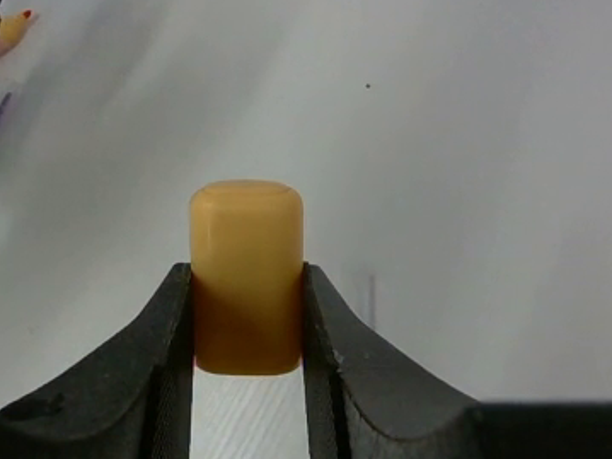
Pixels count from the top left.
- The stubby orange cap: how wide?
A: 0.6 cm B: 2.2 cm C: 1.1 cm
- B
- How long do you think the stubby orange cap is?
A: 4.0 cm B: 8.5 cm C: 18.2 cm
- A
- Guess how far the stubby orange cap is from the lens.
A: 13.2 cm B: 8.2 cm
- A
